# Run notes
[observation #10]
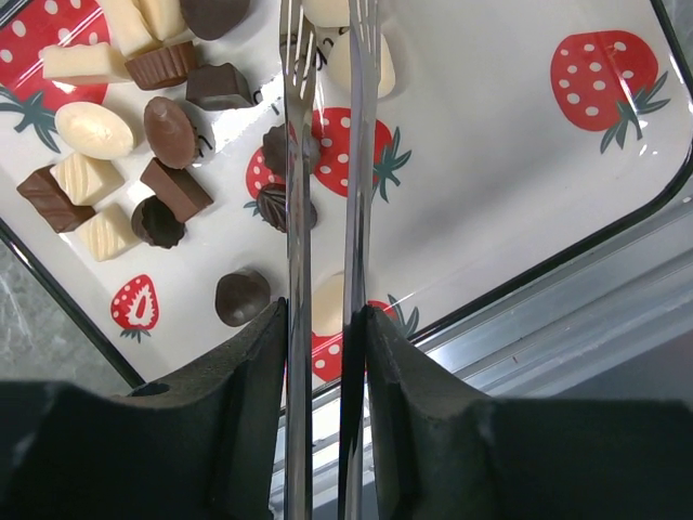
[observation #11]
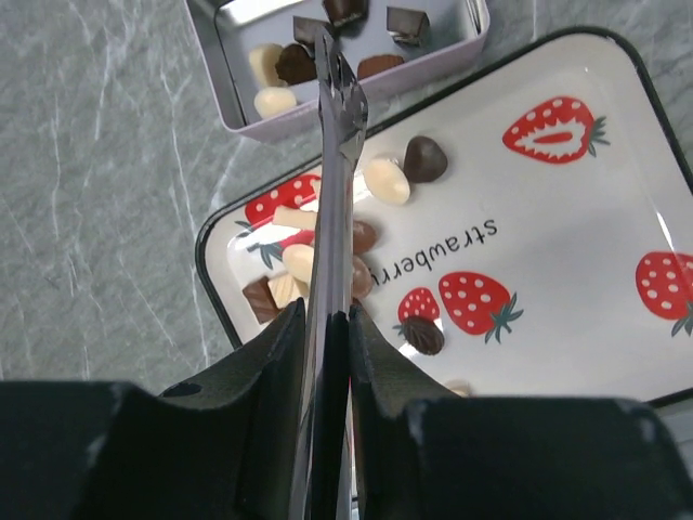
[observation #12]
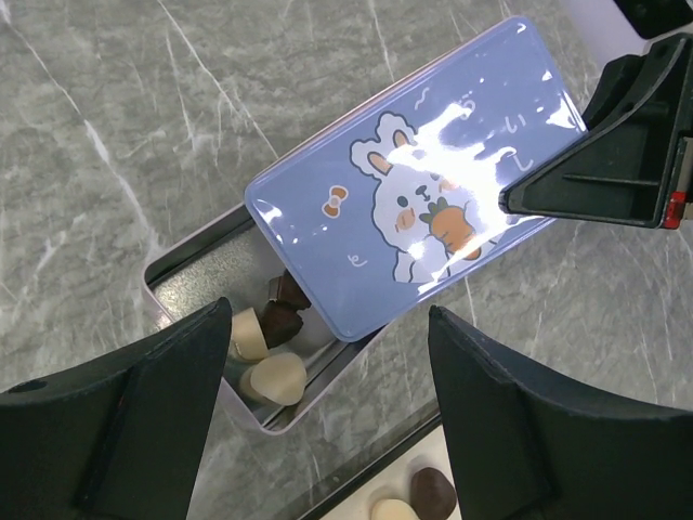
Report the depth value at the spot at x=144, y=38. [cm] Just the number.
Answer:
30.9
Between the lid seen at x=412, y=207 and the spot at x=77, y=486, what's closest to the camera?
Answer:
spot at x=77, y=486
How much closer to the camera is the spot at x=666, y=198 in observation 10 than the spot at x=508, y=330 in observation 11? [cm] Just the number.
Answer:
10.4
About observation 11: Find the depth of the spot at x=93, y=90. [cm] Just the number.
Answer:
37.3
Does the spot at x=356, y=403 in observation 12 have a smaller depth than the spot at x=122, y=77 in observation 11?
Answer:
Yes.
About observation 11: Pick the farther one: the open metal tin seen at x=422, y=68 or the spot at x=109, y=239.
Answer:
spot at x=109, y=239
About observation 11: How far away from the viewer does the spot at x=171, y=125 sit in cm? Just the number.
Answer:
36.2
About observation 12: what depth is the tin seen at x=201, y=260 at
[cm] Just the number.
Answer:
27.8
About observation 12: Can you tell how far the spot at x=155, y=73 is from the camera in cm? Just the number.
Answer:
30.5
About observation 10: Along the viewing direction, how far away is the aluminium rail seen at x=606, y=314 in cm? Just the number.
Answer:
25.7
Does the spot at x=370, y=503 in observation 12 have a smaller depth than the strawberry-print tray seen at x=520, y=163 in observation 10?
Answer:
No.
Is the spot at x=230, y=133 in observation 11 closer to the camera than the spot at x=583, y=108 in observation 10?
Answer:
No.
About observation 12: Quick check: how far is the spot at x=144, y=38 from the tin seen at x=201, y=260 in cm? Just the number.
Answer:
17.5
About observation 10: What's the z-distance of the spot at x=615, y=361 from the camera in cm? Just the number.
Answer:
26.5
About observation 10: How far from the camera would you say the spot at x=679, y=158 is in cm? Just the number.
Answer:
21.4
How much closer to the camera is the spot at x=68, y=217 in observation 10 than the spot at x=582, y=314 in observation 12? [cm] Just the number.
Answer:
18.7
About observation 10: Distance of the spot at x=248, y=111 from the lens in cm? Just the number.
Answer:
23.0
